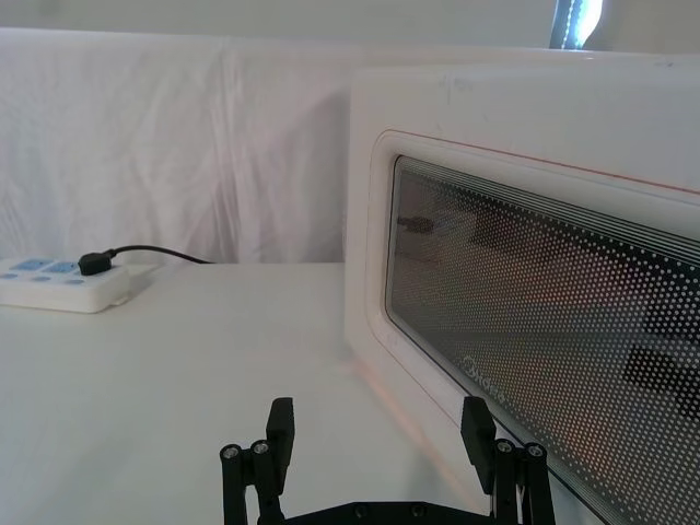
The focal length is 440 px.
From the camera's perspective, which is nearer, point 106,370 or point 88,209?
point 106,370

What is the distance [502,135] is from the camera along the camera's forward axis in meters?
0.197

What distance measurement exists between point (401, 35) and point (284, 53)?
0.327 metres

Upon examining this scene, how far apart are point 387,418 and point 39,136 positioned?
609 mm

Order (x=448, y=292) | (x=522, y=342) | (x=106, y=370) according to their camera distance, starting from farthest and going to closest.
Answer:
(x=106, y=370), (x=448, y=292), (x=522, y=342)

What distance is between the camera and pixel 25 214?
632mm

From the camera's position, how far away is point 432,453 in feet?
0.969

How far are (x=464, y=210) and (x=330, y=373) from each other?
20.7 centimetres

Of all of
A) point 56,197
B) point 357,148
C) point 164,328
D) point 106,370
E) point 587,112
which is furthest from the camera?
point 56,197

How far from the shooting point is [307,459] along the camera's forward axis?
290 mm

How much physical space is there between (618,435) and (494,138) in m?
0.136

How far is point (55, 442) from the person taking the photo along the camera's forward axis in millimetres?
299

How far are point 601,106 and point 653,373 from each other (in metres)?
0.098

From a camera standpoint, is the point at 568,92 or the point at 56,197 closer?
the point at 568,92

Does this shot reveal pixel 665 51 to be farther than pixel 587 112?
Yes

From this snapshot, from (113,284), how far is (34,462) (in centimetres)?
24.0

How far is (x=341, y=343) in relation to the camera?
42.8 centimetres

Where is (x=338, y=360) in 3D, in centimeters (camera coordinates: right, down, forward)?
(-1.4, 9.0, 40.1)

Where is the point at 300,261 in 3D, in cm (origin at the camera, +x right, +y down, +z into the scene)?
(-8.5, -0.1, 69.3)

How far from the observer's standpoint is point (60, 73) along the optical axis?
0.572 metres

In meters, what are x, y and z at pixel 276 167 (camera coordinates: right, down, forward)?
(-0.114, -0.140, 0.637)

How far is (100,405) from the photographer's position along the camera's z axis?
13.21 inches

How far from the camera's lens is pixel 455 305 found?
258 mm
